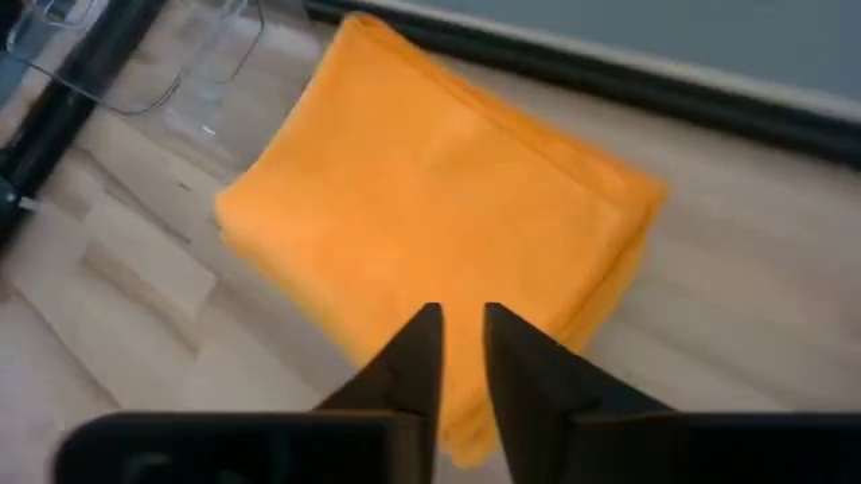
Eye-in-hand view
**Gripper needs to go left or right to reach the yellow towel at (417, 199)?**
Pretty sure it's left.

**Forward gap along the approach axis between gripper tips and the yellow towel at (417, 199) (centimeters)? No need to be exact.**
Still 13 cm.

